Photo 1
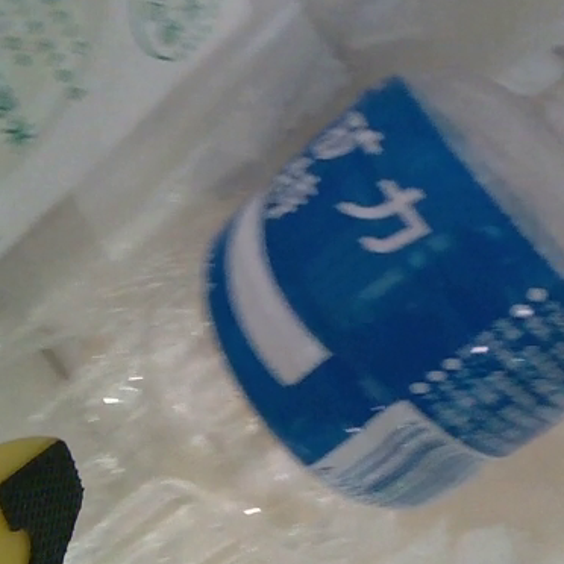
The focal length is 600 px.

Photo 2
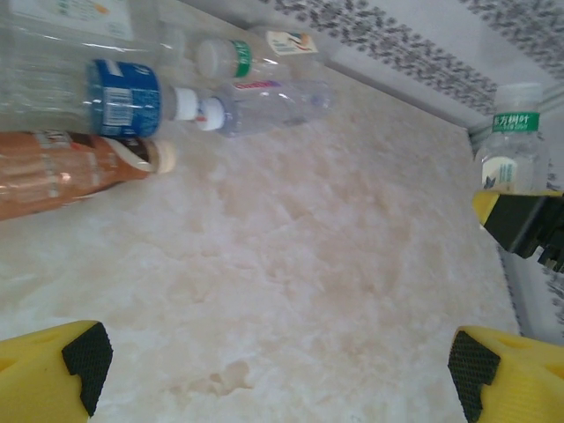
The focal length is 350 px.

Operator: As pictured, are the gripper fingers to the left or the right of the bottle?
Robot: right
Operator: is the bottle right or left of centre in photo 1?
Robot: right
